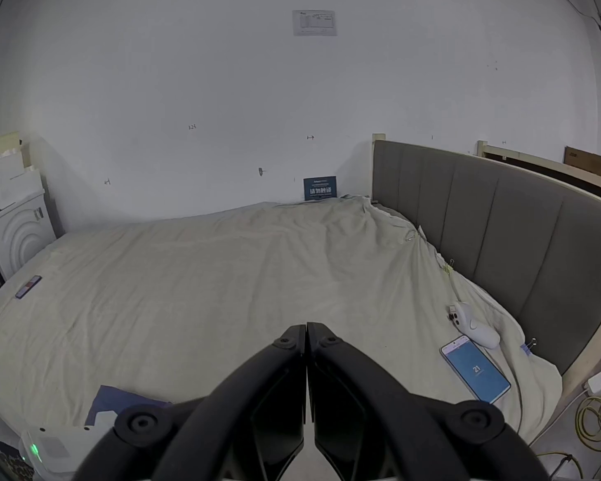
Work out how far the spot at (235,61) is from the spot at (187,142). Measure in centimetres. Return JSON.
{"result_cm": 49.2}

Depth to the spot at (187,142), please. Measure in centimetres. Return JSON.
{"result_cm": 107.8}

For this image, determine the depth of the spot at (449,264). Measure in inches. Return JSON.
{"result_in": 22.1}

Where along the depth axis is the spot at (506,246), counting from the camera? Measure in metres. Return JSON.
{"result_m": 0.357}

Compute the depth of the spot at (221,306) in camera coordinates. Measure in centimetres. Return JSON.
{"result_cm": 53.3}

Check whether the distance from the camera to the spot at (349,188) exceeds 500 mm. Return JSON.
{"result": true}

